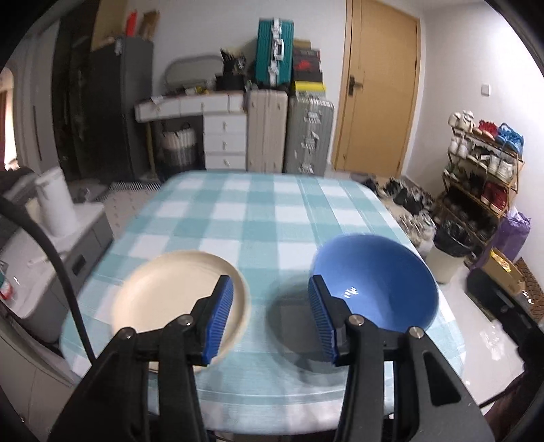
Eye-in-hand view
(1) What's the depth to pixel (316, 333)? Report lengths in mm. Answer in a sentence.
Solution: The camera sees pixel (316, 333) at a depth of 255 mm.
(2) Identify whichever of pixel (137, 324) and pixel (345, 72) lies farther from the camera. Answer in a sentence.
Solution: Comparing how far pixel (137, 324) and pixel (345, 72) are from the camera, the farther is pixel (345, 72).
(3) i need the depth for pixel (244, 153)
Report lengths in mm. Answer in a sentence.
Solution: Pixel (244, 153) sits 1580 mm from the camera.
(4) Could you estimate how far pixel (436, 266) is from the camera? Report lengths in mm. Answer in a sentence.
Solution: Relative to the camera, pixel (436, 266) sits at a depth of 856 mm.
